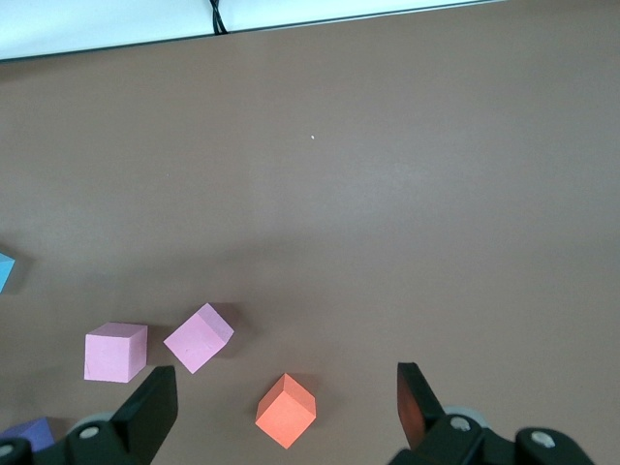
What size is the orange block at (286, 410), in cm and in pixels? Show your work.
Real size ≈ 7.8 cm
Endpoints: (266, 433), (305, 390)
Size in pixels = √((305 - 266)² + (433 - 390)²) = 58 px
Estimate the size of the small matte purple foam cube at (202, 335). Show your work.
Real size ≈ 7.8 cm
Endpoints: (177, 358), (221, 318)
Size in pixels = √((221 - 177)² + (358 - 318)²) = 59 px
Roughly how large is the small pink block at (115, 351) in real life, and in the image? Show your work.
Real size ≈ 8.1 cm
Endpoints: (114, 381), (117, 323)
Size in pixels = √((117 - 114)² + (381 - 323)²) = 58 px
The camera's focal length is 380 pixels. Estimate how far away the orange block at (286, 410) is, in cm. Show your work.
Distance from the camera = focal length · real size / size in pixels = 380 · 7.8 / 58 = 51.1 cm
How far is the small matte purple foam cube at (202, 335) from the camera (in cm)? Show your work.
Distance from the camera = focal length · real size / size in pixels = 380 · 7.8 / 59 = 50.2 cm
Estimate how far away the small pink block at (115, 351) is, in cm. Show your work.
Distance from the camera = focal length · real size / size in pixels = 380 · 8.1 / 58 = 53.1 cm
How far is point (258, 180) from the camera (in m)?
0.551
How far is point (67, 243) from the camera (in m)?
0.556
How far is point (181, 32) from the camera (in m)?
0.540
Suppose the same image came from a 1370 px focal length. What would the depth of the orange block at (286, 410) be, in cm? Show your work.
Distance from the camera = focal length · real size / size in pixels = 1370 · 7.8 / 58 = 184.2 cm
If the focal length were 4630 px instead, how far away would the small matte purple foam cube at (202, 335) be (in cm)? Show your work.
Distance from the camera = focal length · real size / size in pixels = 4630 · 7.8 / 59 = 612.1 cm
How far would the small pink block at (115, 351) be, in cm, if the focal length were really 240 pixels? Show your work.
Distance from the camera = focal length · real size / size in pixels = 240 · 8.1 / 58 = 33.5 cm
